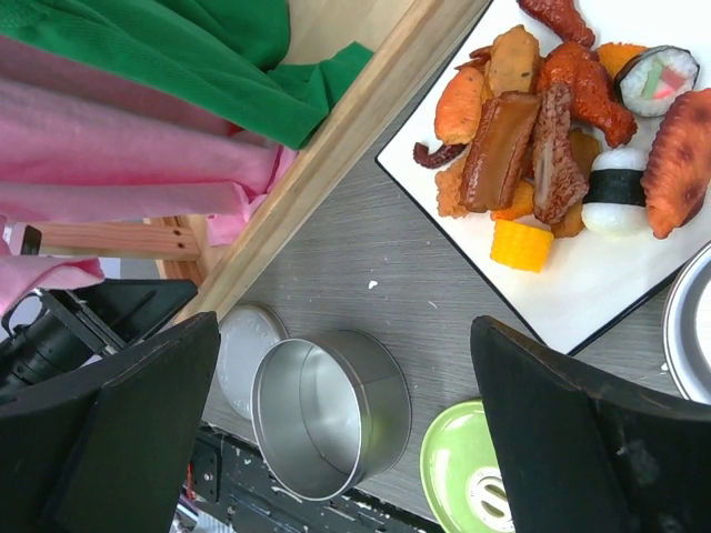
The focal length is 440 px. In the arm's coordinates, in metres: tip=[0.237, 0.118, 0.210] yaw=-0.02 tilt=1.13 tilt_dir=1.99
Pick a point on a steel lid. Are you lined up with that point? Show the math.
Steel lid: at (687, 310)
Spot straight below the gripper: (530, 316)
Gap right in the image ≈ 0.082 m
Gap up in the image ≈ 0.004 m
Image right, in the arm's axes = (cos(yaw), sin(yaw)) = (cos(-0.02), sin(-0.02)) = (1.000, -0.020)
Image up, in the arm's axes = (-sin(yaw), cos(yaw)) = (0.020, 1.000)
Move = gap right * image right + gap up * image up = 0.082 * (1.000, -0.020) + 0.004 * (0.020, 1.000) = (0.082, 0.002) m
Goal = tip + move = (0.237, 0.118) + (0.082, 0.002) = (0.319, 0.120) m
Distance to move = sqrt(0.082^2 + 0.002^2) = 0.082 m
Lined up (within 0.02 m)? 0.082 >= 0.02, so no
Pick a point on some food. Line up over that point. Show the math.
Food: at (660, 72)
Spot straight below the gripper: (530, 316)
Gap right in the image ≈ 0.077 m
Gap up in the image ≈ 0.130 m
Image right, in the arm's axes = (cos(yaw), sin(yaw)) = (cos(-0.02), sin(-0.02)) = (1.000, -0.020)
Image up, in the arm's axes = (-sin(yaw), cos(yaw)) = (0.020, 1.000)
Move = gap right * image right + gap up * image up = 0.077 * (1.000, -0.020) + 0.130 * (0.020, 1.000) = (0.080, 0.128) m
Goal = tip + move = (0.237, 0.118) + (0.080, 0.128) = (0.317, 0.246) m
Distance to move = sqrt(0.080^2 + 0.128^2) = 0.151 m
Lined up before the move (within 0.02 m)? 0.151 >= 0.02, so no
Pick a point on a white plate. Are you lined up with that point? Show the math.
White plate: at (593, 280)
Spot straight below the gripper: (530, 316)
Gap right in the image ≈ 0.038 m
Gap up in the image ≈ 0.022 m
Image right, in the arm's axes = (cos(yaw), sin(yaw)) = (cos(-0.02), sin(-0.02)) = (1.000, -0.020)
Image up, in the arm's axes = (-sin(yaw), cos(yaw)) = (0.020, 1.000)
Move = gap right * image right + gap up * image up = 0.038 * (1.000, -0.020) + 0.022 * (0.020, 1.000) = (0.038, 0.021) m
Goal = tip + move = (0.237, 0.118) + (0.038, 0.021) = (0.275, 0.139) m
Distance to move = sqrt(0.038^2 + 0.021^2) = 0.043 m
Lined up (within 0.02 m)? 0.043 >= 0.02, so no
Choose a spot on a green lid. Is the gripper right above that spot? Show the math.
Green lid: at (460, 472)
Spot straight below the gripper: (530, 316)
Gap right in the image ≈ -0.059 m
Gap up in the image ≈ -0.116 m
Image right, in the arm's axes = (cos(yaw), sin(yaw)) = (cos(-0.02), sin(-0.02)) = (1.000, -0.020)
Image up, in the arm's axes = (-sin(yaw), cos(yaw)) = (0.020, 1.000)
Move = gap right * image right + gap up * image up = -0.059 * (1.000, -0.020) + (-0.116) * (0.020, 1.000) = (-0.061, -0.115) m
Goal = tip + move = (0.237, 0.118) + (-0.061, -0.115) = (0.176, 0.003) m
Distance to move = sqrt((-0.061)^2 + (-0.115)^2) = 0.130 m
Lined up (within 0.02 m)? 0.130 >= 0.02, so no
